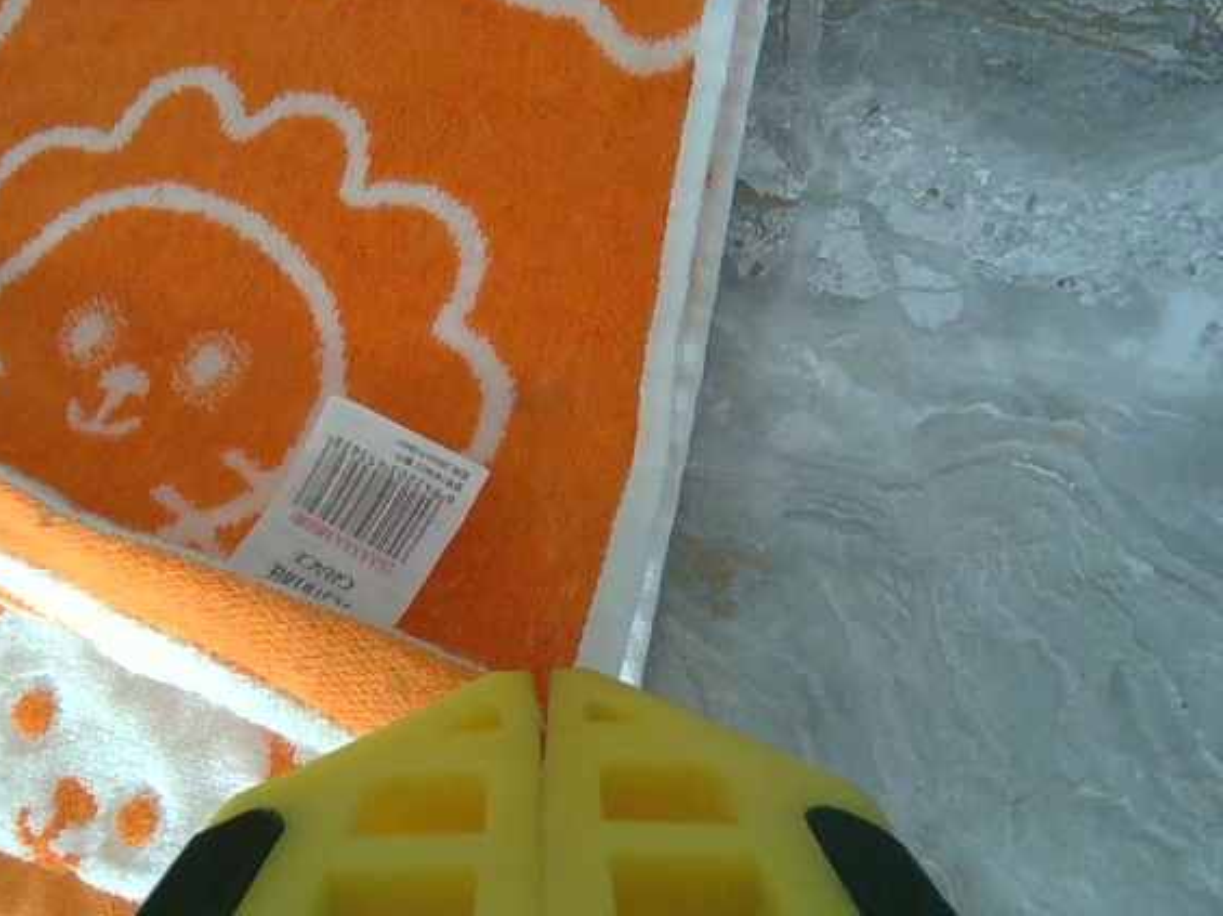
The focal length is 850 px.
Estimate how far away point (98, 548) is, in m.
0.136
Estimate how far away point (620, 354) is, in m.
0.175
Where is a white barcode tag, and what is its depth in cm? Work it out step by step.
Location: (373, 499)
Edges: (289, 475), (433, 563)
Apparent span = sqrt((433 - 289)^2 + (563 - 475)^2) = 169 px
True span ≈ 3.7 cm
Distance = focal length * true span / apparent span = 850 * 3.7 / 169 = 18.6 cm
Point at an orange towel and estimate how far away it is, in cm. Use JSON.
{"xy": [211, 156], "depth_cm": 20.4}
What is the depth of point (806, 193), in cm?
18.0
